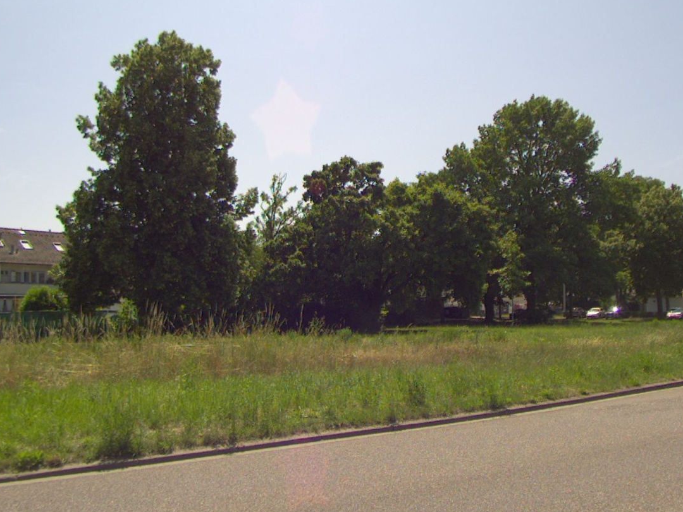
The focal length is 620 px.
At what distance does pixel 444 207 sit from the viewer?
3941 cm

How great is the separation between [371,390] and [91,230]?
74.5 ft

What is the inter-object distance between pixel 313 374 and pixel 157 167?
21177mm

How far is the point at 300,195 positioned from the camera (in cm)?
4256

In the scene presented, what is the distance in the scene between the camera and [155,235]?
28.2m

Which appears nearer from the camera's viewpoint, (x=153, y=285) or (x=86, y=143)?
(x=153, y=285)

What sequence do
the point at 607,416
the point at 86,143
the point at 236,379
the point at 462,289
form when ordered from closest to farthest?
the point at 607,416
the point at 236,379
the point at 86,143
the point at 462,289

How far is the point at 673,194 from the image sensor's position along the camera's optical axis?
217ft

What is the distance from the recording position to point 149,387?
845cm

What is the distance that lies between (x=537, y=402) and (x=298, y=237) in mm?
34699

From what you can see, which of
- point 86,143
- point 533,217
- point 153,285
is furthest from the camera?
point 533,217

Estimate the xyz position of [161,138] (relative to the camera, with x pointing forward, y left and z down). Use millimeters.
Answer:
(28635, 8312, -5174)

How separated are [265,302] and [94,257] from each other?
58.3ft

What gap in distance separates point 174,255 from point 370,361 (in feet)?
60.0

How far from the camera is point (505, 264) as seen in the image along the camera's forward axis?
165 feet

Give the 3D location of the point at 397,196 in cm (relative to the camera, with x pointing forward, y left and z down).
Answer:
(4316, -380, -391)

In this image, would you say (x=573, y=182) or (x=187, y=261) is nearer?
(x=187, y=261)

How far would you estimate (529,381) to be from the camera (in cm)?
1011

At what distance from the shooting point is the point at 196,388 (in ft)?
27.9

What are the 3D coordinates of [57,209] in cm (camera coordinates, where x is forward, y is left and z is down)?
(3105, 1435, -225)

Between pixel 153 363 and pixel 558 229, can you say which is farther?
pixel 558 229

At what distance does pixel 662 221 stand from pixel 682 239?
3.74 metres

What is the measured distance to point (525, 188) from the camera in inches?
2168
